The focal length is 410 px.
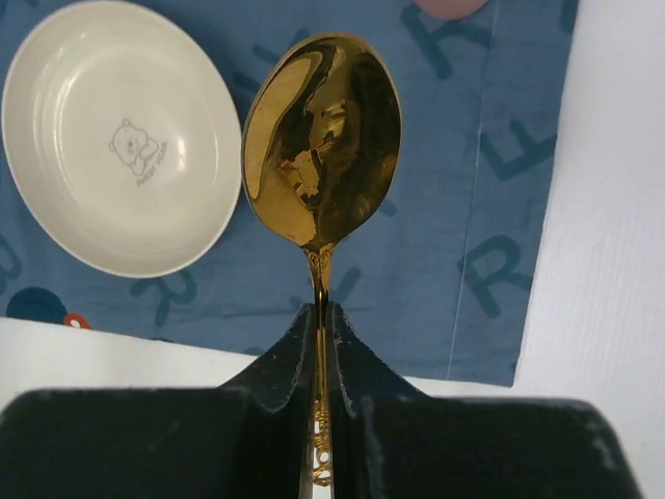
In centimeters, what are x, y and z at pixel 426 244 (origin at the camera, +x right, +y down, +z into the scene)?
(7.0, -0.6, 30.3)

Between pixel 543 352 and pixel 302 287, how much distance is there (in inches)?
7.60

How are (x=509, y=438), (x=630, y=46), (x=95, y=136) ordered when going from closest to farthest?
(x=509, y=438) < (x=630, y=46) < (x=95, y=136)

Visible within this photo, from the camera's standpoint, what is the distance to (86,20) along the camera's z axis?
0.285 m

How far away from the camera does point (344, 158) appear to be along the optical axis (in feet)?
0.386

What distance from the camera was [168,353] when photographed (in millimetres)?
366

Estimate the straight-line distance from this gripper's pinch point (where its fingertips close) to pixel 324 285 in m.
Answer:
0.015

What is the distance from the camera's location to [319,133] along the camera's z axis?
114mm

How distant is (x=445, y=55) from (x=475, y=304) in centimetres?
17.8

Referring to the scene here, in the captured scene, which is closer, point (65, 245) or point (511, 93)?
point (511, 93)

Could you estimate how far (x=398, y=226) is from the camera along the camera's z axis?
11.94 inches

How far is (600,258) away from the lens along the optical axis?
11.31 inches

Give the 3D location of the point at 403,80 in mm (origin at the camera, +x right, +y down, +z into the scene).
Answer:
(49, -119, 279)

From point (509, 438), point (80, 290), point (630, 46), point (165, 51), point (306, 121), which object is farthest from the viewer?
point (80, 290)

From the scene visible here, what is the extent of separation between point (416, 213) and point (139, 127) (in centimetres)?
22.3

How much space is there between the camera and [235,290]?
13.32 inches

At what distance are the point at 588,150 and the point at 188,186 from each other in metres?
0.291

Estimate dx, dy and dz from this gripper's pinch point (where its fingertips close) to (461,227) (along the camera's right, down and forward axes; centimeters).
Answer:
(9.8, -3.9, 14.7)

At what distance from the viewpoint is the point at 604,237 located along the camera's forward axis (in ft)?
0.930

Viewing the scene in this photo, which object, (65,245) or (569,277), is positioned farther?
(65,245)

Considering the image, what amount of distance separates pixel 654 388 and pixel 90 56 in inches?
19.32

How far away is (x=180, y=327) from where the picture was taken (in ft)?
1.162

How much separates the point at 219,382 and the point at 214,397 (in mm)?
358

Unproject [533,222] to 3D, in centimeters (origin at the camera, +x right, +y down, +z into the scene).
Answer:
(14.2, -2.1, 28.7)

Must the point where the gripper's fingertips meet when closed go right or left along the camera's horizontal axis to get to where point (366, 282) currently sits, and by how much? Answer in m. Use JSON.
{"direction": "right", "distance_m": 0.030}

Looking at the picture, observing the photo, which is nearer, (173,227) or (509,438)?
(509,438)

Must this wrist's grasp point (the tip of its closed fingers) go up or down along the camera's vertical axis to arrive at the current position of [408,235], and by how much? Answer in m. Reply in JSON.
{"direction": "up", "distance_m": 0.033}
